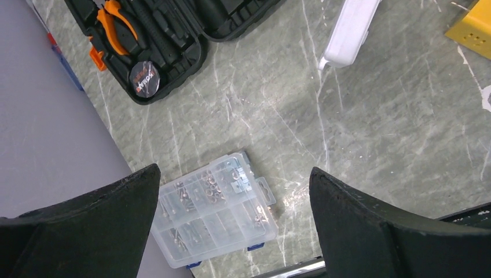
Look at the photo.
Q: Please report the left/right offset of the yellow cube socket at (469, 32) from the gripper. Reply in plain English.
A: About 8.9 inches right, I think.
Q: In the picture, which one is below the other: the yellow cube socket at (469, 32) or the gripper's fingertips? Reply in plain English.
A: The gripper's fingertips appear below the yellow cube socket at (469, 32) in the picture.
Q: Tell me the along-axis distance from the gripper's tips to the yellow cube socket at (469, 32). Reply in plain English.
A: 6.3 inches or so.
